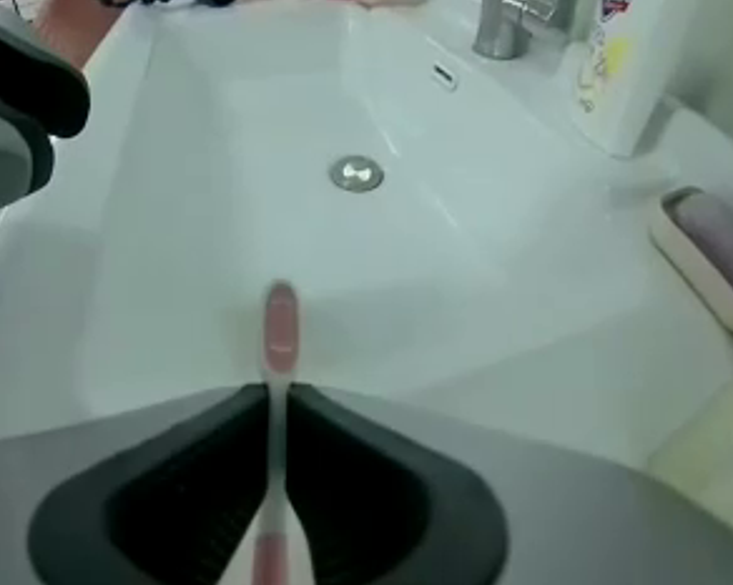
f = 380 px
Q1. Looking at this photo, what's the depth of the white basin seen at (219,222) in millimeters?
A1. 371mm

Q2. Give an estimate of the distance between the white basin seen at (219,222) and point (548,430). Report lengths in millimeters.
A2. 336mm

Q3. is the camera less than 200mm away from point (254,407)
Return a boolean.
A3. true

